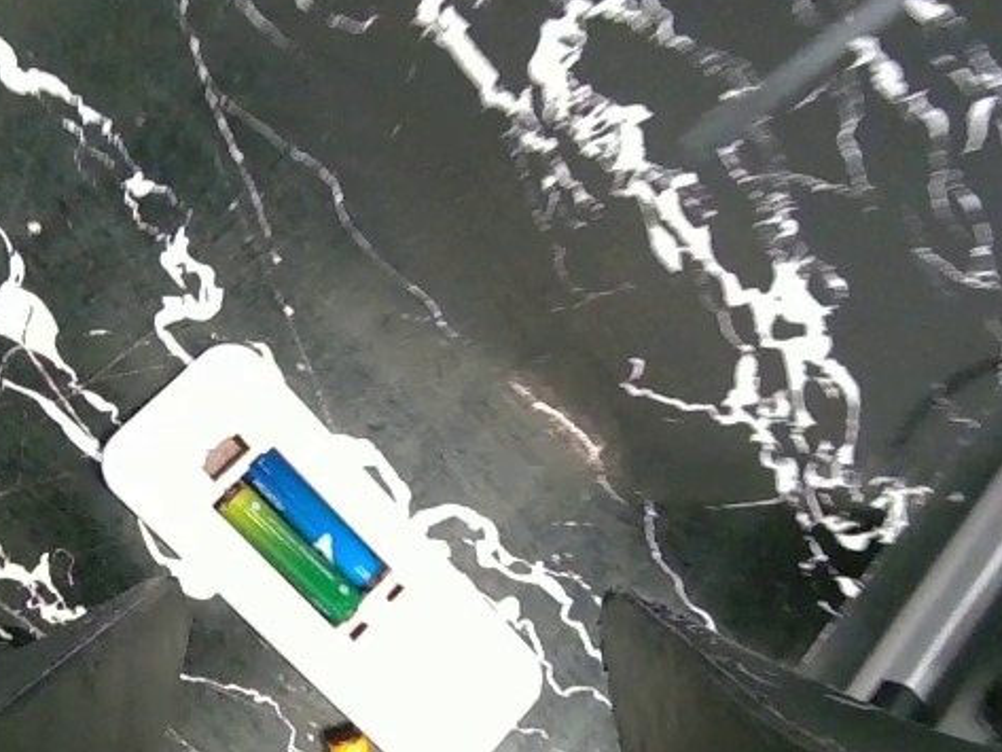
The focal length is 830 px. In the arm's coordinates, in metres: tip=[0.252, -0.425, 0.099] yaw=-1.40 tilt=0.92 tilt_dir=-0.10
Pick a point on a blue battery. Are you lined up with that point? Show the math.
Blue battery: at (276, 481)
Where the gripper would land if lowered straight down: (305, 568)
Offset right in the image ≈ -0.008 m
Offset up in the image ≈ 0.022 m
Image right, in the arm's axes = (cos(yaw), sin(yaw)) = (cos(-1.40), sin(-1.40)) = (0.170, -0.985)
Image up, in the arm's axes = (-sin(yaw), cos(yaw)) = (0.985, 0.170)
Move = offset right × image right + offset up × image up = -0.008 × (0.170, -0.985) + 0.022 × (0.985, 0.170) = (0.020, 0.012) m
New position = tip + move = (0.252, -0.425) + (0.020, 0.012) = (0.272, -0.413) m
Distance to move = √(0.020² + 0.012²) = 0.023 m
Lined up (within 0.02 m)? 0.023 ≥ 0.02, so no
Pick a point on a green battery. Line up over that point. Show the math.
Green battery: at (253, 515)
Where the gripper would land if lowered straight down: (305, 568)
Offset right in the image ≈ -0.014 m
Offset up in the image ≈ 0.014 m
Image right, in the arm's axes = (cos(yaw), sin(yaw)) = (cos(-1.40), sin(-1.40)) = (0.170, -0.985)
Image up, in the arm's axes = (-sin(yaw), cos(yaw)) = (0.985, 0.170)
Move = offset right × image right + offset up × image up = -0.014 × (0.170, -0.985) + 0.014 × (0.985, 0.170) = (0.011, 0.016) m
New position = tip + move = (0.252, -0.425) + (0.011, 0.016) = (0.263, -0.409) m
Distance to move = √(0.011² + 0.016²) = 0.019 m
Lined up already (within 0.02 m)? 0.019 < 0.02, so yes
